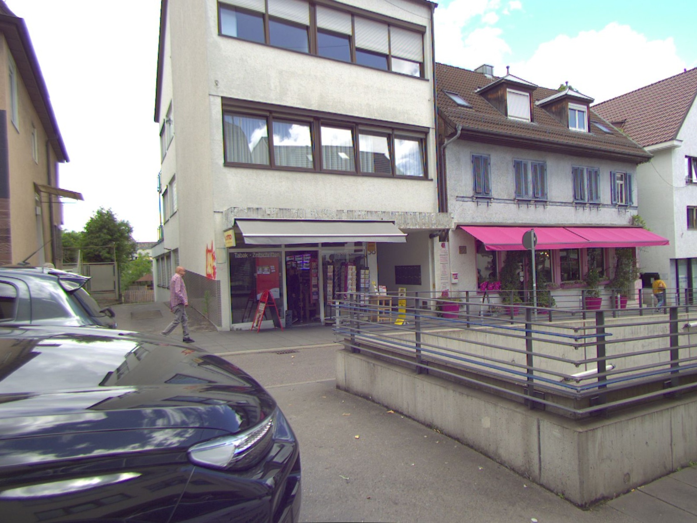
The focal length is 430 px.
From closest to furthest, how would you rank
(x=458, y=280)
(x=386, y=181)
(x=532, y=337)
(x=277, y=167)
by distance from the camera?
(x=532, y=337), (x=277, y=167), (x=386, y=181), (x=458, y=280)

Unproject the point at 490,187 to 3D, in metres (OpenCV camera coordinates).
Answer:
(5.55, -2.77, 16.79)

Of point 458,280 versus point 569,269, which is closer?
point 458,280

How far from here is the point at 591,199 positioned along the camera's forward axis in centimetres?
1991

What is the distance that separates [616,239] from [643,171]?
849 cm

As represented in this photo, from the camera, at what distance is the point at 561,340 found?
24.1ft

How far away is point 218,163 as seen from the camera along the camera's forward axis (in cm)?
1165

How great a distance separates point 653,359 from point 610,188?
1438 cm

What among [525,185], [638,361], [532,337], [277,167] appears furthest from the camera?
[525,185]

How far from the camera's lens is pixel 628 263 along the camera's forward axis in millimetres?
21795

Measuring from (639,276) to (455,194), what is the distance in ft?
50.7

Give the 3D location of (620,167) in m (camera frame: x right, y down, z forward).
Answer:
(13.45, -4.47, 21.23)

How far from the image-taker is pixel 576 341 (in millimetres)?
7590

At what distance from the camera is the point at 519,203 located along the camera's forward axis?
17567 mm

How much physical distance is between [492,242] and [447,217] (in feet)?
6.09

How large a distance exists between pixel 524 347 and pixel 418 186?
899cm

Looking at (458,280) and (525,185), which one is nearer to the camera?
(458,280)

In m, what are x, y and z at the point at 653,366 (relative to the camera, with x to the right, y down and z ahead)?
(6.32, 2.09, 8.89)

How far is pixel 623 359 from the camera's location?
830cm

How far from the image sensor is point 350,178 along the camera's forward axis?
44.7 feet

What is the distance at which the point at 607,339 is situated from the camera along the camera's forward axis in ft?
26.3

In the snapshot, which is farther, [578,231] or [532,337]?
[578,231]

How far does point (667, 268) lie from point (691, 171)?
6070mm
